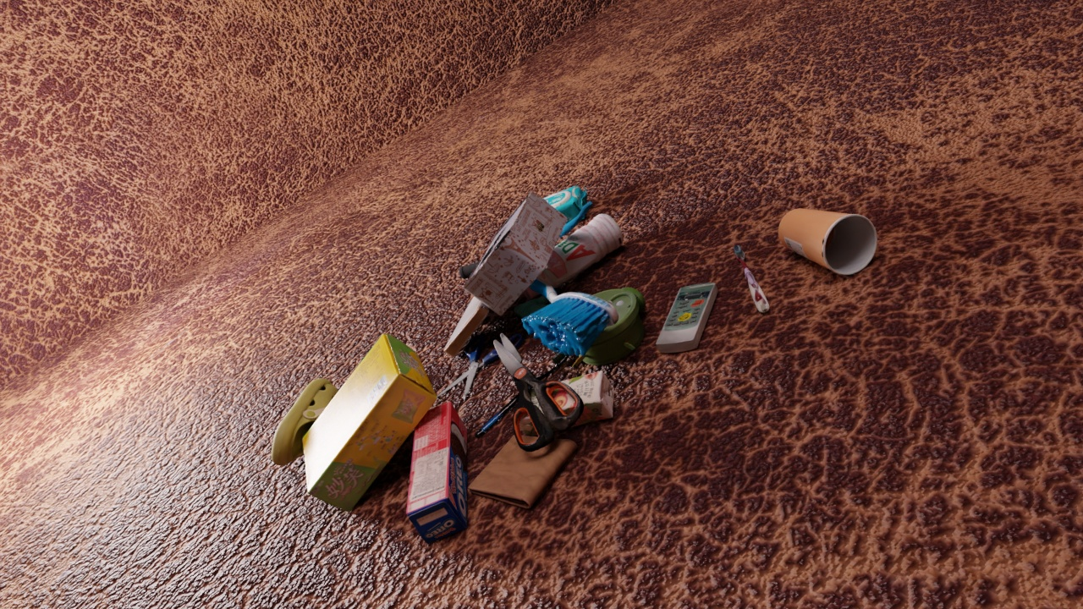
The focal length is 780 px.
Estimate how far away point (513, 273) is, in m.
1.232
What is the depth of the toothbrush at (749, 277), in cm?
107.8
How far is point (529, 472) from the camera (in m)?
0.942
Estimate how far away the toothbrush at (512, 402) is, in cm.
109.8
